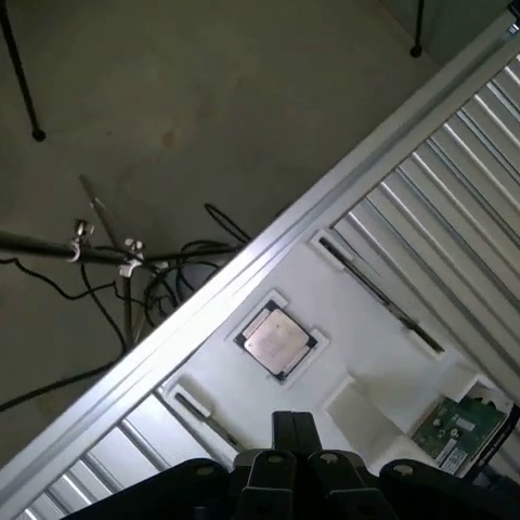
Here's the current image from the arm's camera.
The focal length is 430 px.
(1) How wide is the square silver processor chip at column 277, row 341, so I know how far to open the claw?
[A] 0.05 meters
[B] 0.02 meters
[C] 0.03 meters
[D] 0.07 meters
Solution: A
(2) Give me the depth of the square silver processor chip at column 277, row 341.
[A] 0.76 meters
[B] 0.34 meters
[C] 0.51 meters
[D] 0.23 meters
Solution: B
